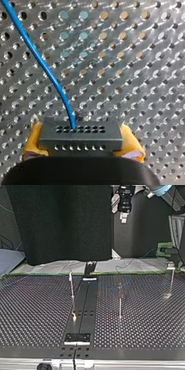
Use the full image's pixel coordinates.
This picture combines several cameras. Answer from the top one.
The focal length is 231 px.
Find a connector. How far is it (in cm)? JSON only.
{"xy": [80, 135], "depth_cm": 11.3}
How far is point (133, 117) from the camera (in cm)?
28.3
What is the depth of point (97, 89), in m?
0.27
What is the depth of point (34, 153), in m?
0.11
